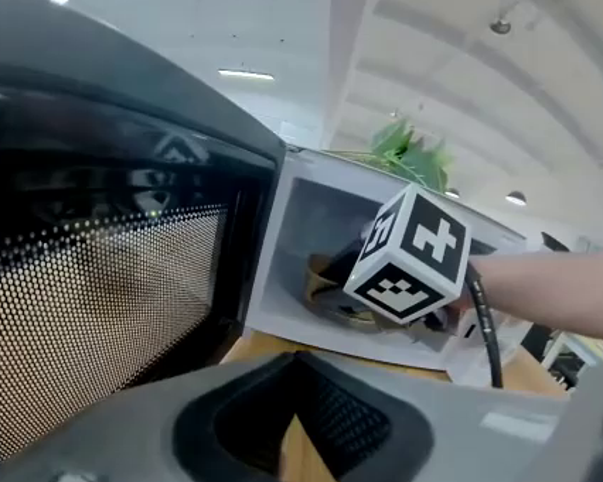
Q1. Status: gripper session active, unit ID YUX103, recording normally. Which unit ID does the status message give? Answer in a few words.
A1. YUX103

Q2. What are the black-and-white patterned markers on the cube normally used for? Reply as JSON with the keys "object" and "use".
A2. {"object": "cube with black-and-white markers", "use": "letting a camera track position and orientation"}

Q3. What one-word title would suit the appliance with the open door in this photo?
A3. Microwave

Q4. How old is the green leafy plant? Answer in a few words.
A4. Can't tell from the photo.

Q5. Depth estimate for pixel <480, 201>, please. (in inches)
A5. roughly 207.1 in

